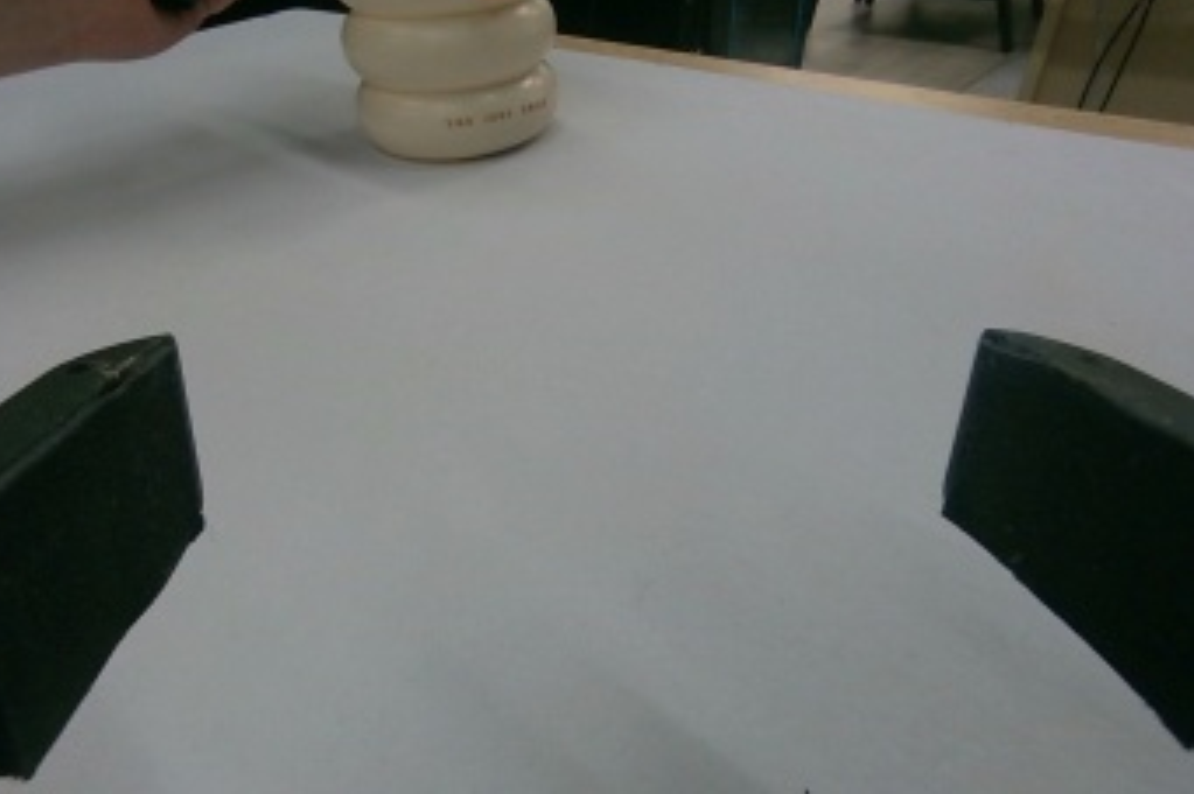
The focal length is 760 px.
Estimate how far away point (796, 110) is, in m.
0.396
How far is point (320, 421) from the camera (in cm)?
21.4
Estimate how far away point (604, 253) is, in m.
0.282
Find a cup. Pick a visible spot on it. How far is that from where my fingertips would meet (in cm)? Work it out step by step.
Where the fingertips would meet: pixel (577, 418), depth ≈ 11.2 cm
Cup: pixel (456, 61), depth ≈ 33.3 cm
Forward = object depth - fingertip depth = 33.3 - 11.2 = 22.1 cm
Right of the fingertips ≈ -3.5 cm
Down from the fingertips ≈ -14.4 cm
Distance = √(forward² + right² + down²) = √(22.1² + (-3.5)² + (-14.4)²) = 26.6 cm
